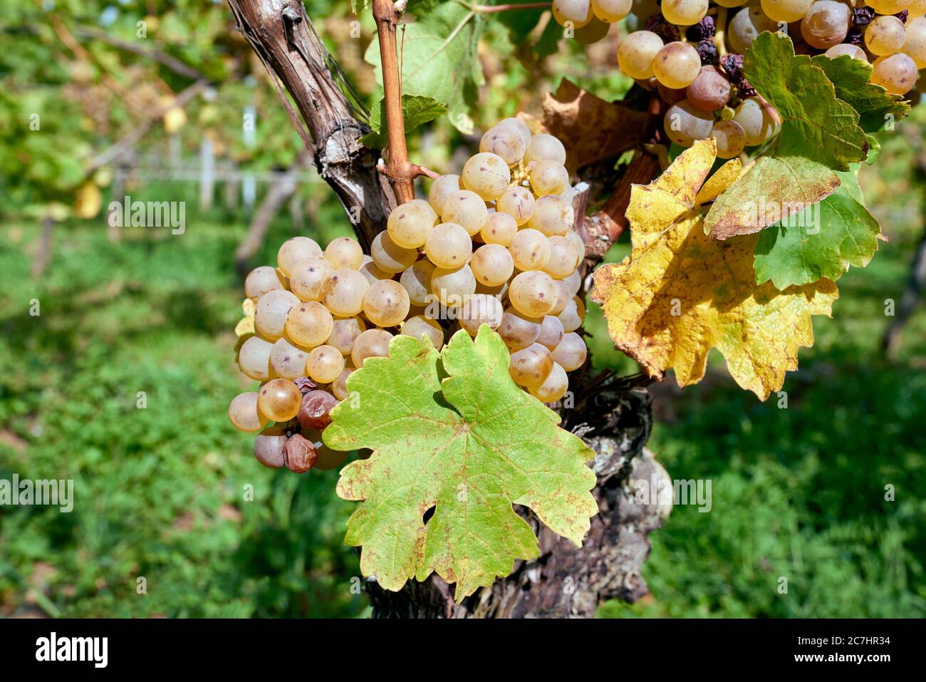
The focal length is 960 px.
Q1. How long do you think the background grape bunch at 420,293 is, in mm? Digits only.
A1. 125

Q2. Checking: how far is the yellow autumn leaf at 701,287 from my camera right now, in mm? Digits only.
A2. 317

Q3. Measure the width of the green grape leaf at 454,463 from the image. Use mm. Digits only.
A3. 77

